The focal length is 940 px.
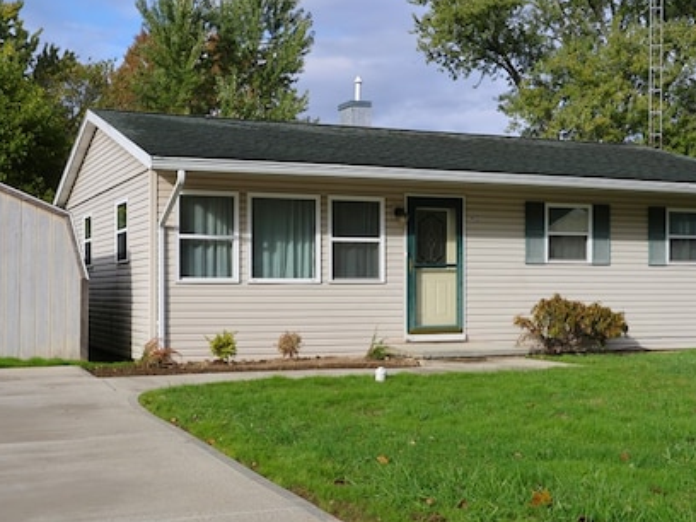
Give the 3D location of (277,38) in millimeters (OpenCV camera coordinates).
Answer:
(-2661, -8363, 35215)

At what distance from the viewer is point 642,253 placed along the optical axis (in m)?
15.8

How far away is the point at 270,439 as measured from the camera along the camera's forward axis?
22.6 feet

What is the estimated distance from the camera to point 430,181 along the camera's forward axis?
13.8 m

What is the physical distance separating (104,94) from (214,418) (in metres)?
32.9

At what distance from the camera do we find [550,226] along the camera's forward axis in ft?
50.0

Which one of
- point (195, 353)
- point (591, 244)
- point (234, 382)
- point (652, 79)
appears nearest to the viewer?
point (234, 382)

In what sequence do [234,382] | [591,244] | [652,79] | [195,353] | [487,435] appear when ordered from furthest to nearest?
[652,79] > [591,244] > [195,353] > [234,382] > [487,435]

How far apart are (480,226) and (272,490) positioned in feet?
31.5

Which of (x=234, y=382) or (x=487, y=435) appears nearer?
(x=487, y=435)

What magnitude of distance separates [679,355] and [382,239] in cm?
468

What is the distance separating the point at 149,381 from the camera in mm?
11014

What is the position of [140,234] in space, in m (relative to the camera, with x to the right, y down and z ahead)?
(-2.96, -0.38, 13.37)

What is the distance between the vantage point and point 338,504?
521cm

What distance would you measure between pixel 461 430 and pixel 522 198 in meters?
8.45

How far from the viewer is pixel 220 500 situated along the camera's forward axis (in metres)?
5.38

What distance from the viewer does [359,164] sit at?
13.0 metres

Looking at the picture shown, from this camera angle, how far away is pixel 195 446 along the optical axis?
23.1ft

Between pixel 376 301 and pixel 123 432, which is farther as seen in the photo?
pixel 376 301

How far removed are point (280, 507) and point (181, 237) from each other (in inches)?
315

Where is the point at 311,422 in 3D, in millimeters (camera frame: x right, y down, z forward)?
(-298, 1308, 7610)

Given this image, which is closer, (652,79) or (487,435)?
(487,435)

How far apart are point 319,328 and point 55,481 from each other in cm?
781
